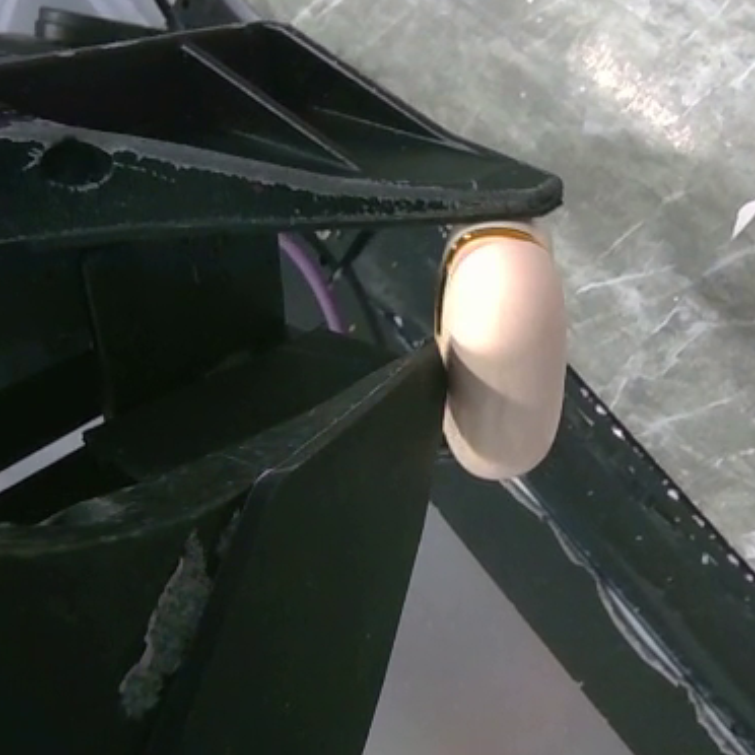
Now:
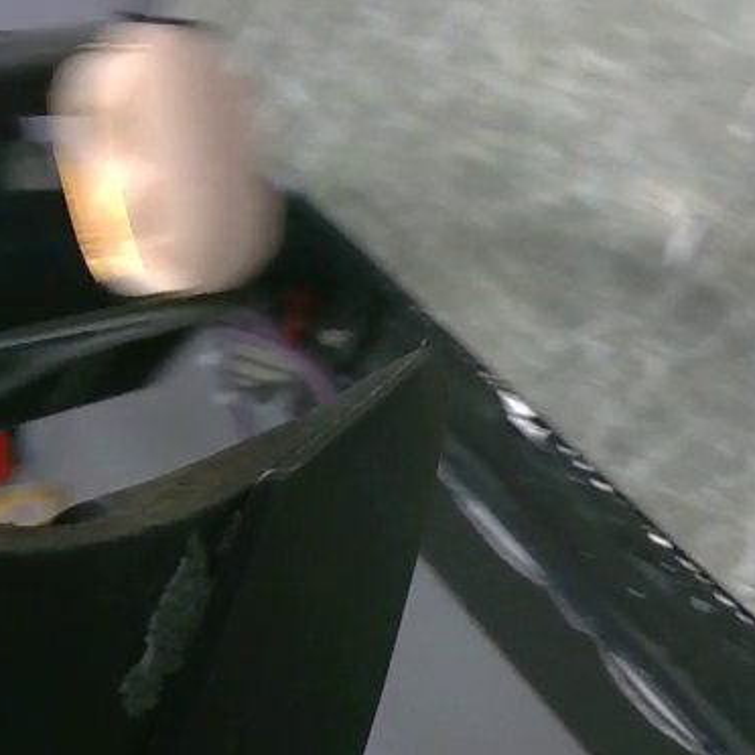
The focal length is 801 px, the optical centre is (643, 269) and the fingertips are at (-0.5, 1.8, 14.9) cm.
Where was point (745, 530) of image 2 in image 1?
out of view
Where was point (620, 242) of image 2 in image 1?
[681, 197]
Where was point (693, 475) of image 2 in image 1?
[719, 441]
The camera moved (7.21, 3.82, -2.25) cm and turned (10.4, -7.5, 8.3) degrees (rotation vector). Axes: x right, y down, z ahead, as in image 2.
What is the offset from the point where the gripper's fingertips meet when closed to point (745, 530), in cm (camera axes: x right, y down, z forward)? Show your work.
Match in image 1: out of view, so can't triangulate
Depth by eye ≈ 33.5 cm
Right of the camera = (x - centre x) * depth / focal length = (745 - 643) * 33.5 / 801 = 4.3 cm
Down from the camera = (y - centre y) * depth / focal length = (530 - 269) * 33.5 / 801 = 10.9 cm
From the fingertips = (right, down, depth) - fingertips = (4.3, 10.9, 33.5) - (-0.5, 1.8, 14.9) = (4.8, 9.1, 18.6) cm
Between the fingers? no
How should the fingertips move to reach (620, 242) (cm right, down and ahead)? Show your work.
Match in image 1: (681, 197)
Lens distortion: small
Without the rotation = (681, 197) rotated by (-10.4, 7.5, -8.3) degrees = (787, 330)
Shift in x = 787 - 620 = 167 px
Pixels from centre = 787 - 643 = 144 px
Depth = (focal length * move right - pixels from centre * move ahead) / shift = (801 * 7.21 - 144 * (-2.25)) / 167 = (5775.21 - (-324)) / 167 = 6099.21 / 167 = 36.5 cm
Right of the camera = (x - centre x) * depth / focal length = (620 - 643) * 36.5 / 801 = -1.0 cm
Down from the camera = (y - centre y) * depth / focal length = (242 - 269) * 36.5 / 801 = -1.2 cm
From the fingertips = (right, down, depth) - fingertips = (-1.0, -1.2, 36.5) - (-0.5, 1.8, 14.9) = (-0.5, -3.0, 21.6) cm
Between the fingers? no
